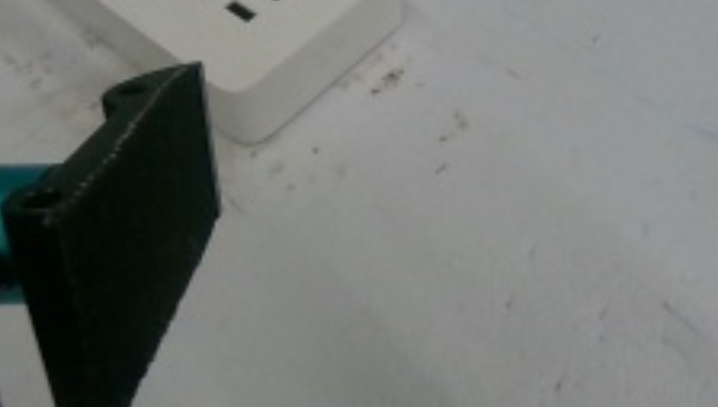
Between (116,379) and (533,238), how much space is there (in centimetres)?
16.2

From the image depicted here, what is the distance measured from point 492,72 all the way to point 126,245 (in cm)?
19.7

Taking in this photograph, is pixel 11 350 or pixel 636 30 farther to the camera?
pixel 636 30

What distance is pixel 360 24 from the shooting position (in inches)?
9.89

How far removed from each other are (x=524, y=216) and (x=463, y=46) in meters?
0.079

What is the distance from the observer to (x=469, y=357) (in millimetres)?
204

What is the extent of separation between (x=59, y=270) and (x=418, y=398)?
142 millimetres

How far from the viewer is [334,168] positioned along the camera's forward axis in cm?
24.2

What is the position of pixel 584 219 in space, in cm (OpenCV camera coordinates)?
(7.4, 0.5, 22.4)

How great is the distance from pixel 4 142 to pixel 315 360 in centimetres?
14.1

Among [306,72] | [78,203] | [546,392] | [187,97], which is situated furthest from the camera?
[306,72]

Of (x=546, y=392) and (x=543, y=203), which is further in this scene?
(x=543, y=203)

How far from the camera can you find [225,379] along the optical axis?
0.681 feet

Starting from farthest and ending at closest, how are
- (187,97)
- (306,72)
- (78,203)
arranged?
(306,72), (187,97), (78,203)

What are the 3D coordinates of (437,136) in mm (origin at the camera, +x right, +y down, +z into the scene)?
(28, -24, 246)

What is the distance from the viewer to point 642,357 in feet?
0.656

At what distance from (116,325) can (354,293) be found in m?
0.137

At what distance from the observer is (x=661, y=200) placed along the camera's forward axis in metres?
0.226

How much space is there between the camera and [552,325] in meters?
0.207

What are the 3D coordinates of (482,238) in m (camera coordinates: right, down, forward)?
(0.040, 0.011, 0.224)

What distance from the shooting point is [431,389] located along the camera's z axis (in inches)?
7.91

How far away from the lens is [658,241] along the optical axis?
0.716 feet

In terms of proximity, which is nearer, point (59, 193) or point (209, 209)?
point (59, 193)
